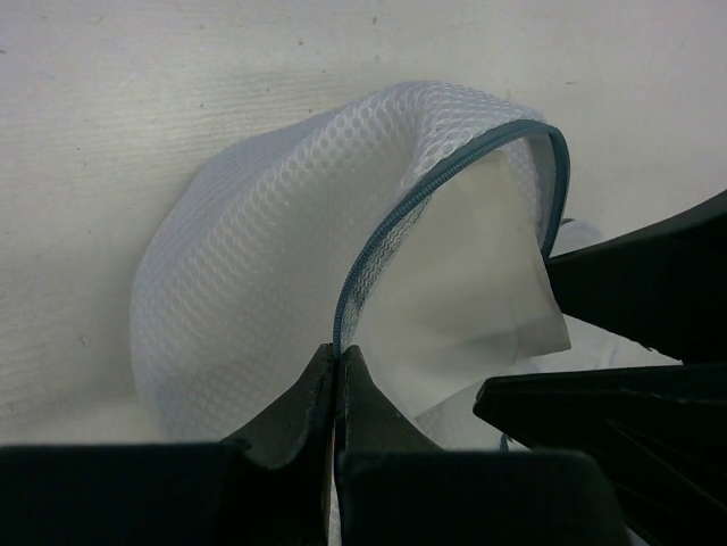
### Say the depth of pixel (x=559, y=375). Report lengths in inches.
5.0in

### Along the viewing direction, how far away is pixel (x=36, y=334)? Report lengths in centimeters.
16.7cm

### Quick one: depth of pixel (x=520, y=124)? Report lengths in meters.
0.144m

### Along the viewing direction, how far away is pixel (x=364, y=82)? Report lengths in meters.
0.224m

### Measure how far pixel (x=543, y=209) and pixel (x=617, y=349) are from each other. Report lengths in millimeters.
241mm

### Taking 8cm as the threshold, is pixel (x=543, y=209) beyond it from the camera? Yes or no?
yes

